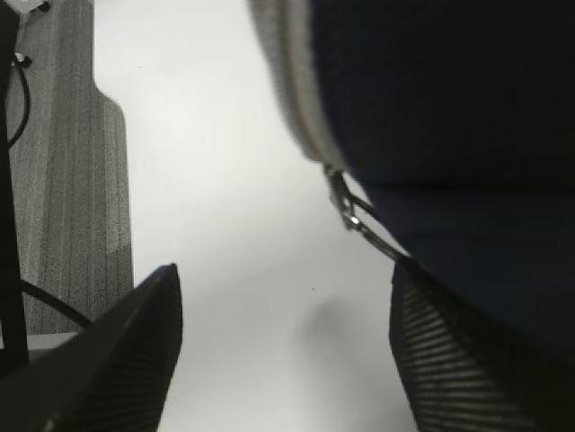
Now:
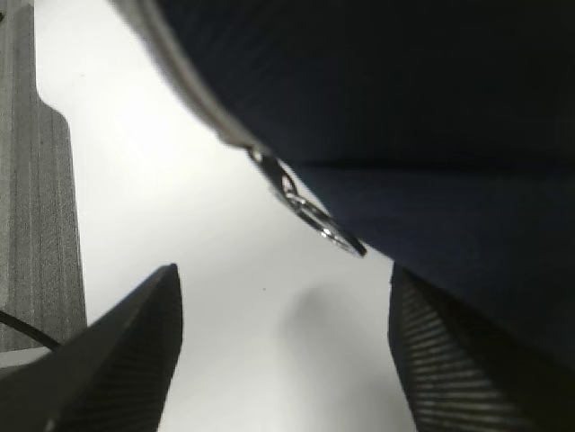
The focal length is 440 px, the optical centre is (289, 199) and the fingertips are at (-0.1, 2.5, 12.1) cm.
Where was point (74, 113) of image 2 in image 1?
[130, 104]
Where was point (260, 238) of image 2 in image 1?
[300, 240]
